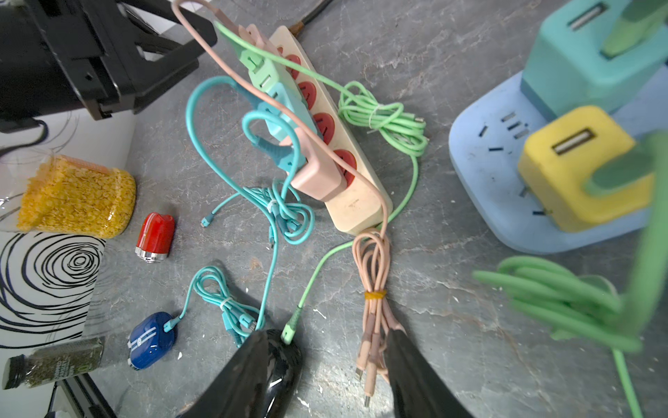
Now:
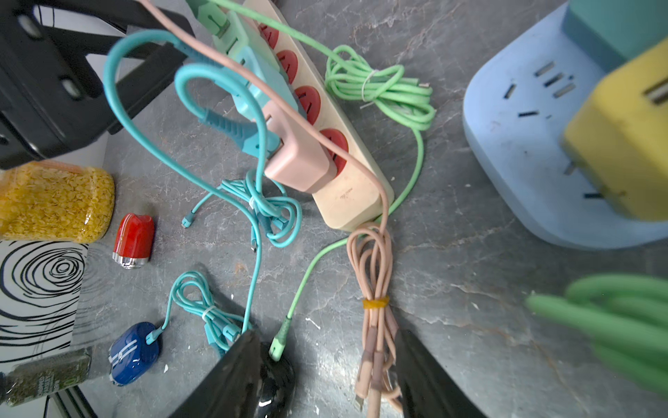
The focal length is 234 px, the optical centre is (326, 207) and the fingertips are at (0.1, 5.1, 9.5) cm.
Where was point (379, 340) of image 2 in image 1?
[377, 324]
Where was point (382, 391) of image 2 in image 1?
[378, 367]
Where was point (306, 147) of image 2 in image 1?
[325, 164]
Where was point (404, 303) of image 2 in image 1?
[398, 297]
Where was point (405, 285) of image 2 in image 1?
[400, 281]
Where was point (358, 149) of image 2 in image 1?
[364, 167]
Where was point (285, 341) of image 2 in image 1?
[295, 327]
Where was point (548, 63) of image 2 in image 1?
[510, 112]
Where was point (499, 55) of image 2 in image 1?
[476, 103]
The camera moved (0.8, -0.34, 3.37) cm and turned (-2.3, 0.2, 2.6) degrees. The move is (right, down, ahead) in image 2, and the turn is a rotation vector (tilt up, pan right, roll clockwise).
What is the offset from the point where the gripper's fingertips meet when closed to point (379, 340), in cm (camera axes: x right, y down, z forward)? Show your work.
Same point in image 1: (377, 324)
Lens distortion: small
With the camera's turn undone = (377, 324) rotated by (2.3, -0.2, -2.6) degrees = (380, 310)
Shift in y = 310 − 340 = -30 px
Pixels from centre = 310 − 207 = 103 px
Depth = (focal length × move down − pixels from centre × move ahead) / shift = (234 × (-0.34) − 103 × 3.37) / (-30) = (-79.56 − 347.11) / (-30) = -426.67 / (-30) = 14.2 cm
Right of the camera ≈ 3.2 cm
Down from the camera ≈ 7.5 cm
Offset = (right, down, depth) − fingertips = (3.2, 7.5, 14.2) − (0.1, 5.1, 9.5) = (3.1, 2.4, 4.7) cm
Between the fingers? no
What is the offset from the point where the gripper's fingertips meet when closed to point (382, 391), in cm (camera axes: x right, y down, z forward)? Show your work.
Same point in image 1: (378, 367)
Lens distortion: small
With the camera's turn undone = (378, 367) rotated by (2.3, -0.2, -2.6) degrees = (383, 351)
Shift in y = 351 − 391 = -40 px
Pixels from centre = 351 − 207 = 144 px
Depth = (focal length × move down − pixels from centre × move ahead) / shift = (234 × (-0.34) − 144 × 3.37) / (-40) = (-79.56 − 485.28) / (-40) = -564.84 / (-40) = 14.1 cm
Right of the camera ≈ 3.4 cm
Down from the camera ≈ 10.3 cm
Offset = (right, down, depth) − fingertips = (3.4, 10.3, 14.1) − (0.1, 5.1, 9.5) = (3.3, 5.2, 4.6) cm
Between the fingers? no
